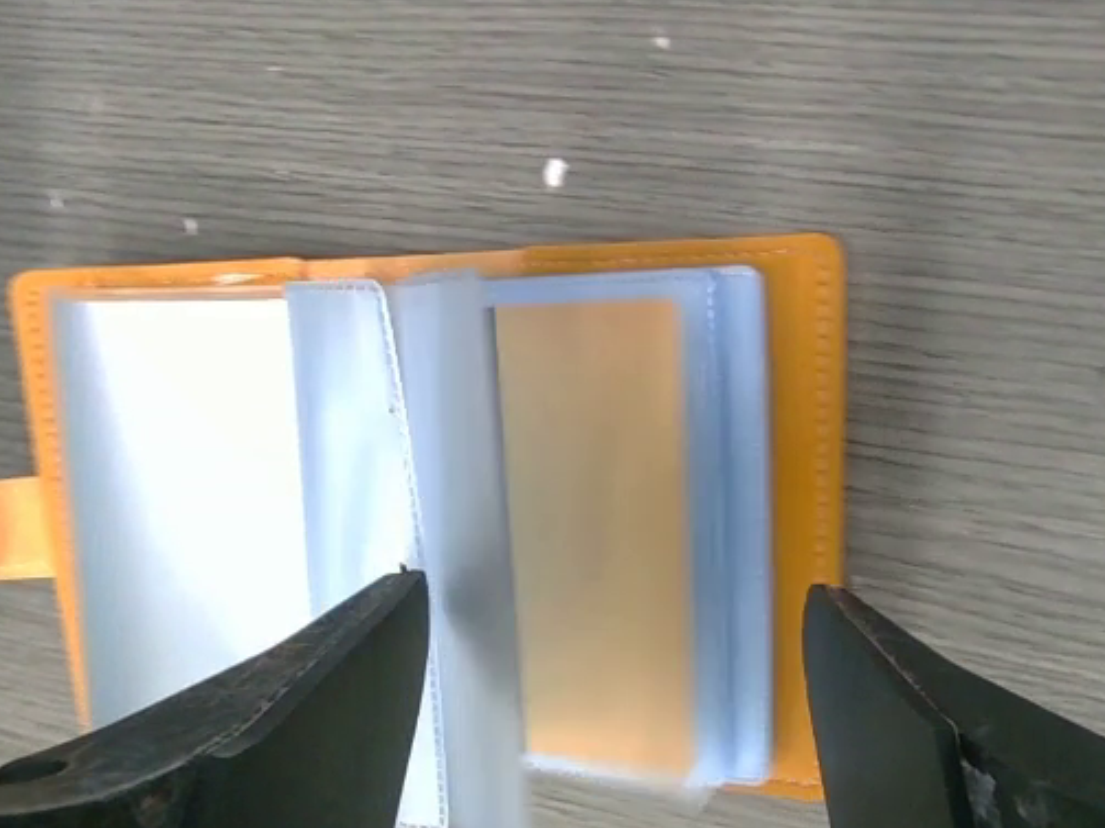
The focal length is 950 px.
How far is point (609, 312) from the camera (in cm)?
15.7
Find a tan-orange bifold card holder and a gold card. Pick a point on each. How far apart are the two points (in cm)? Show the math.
Tan-orange bifold card holder: pixel (319, 420), depth ≈ 16.3 cm
Gold card: pixel (589, 354), depth ≈ 15.9 cm
Difference across the image ≈ 4.8 cm
Depth difference = 16.3 - 15.9 = 0.4 cm
Straight-line distance = √(difference across the image² + depth difference²) = √(4.8² + 0.4²) = 4.8 cm
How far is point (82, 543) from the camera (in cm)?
18.4
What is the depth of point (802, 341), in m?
0.162
